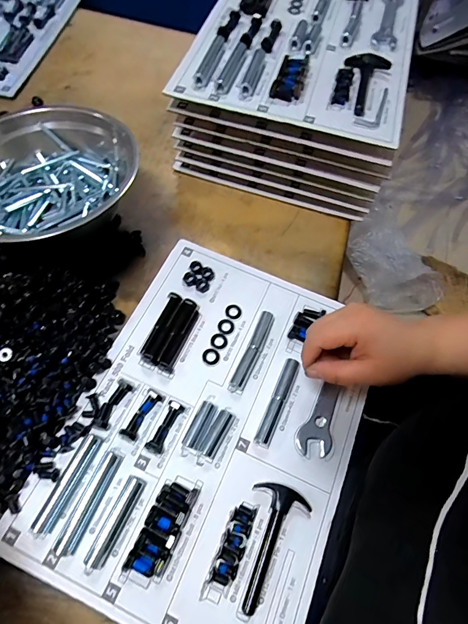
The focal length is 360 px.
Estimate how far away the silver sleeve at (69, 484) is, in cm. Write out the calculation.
Endpoints: (96, 436), (37, 534)
Actual size ≈ 10.7 cm
Size in the image = √((96 - 37)² + (534 - 436)²) = 114 px
Distance from the camera = focal length × actual size / size in the image = 360 × 10.7 / 114 = 33.8 cm
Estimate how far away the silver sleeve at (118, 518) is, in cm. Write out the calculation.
Endpoints: (139, 478), (88, 572)
Actual size ≈ 9.8 cm
Size in the image = √((139 - 88)² + (572 - 478)²) = 107 px
Distance from the camera = focal length × actual size / size in the image = 360 × 9.8 / 107 = 33.0 cm
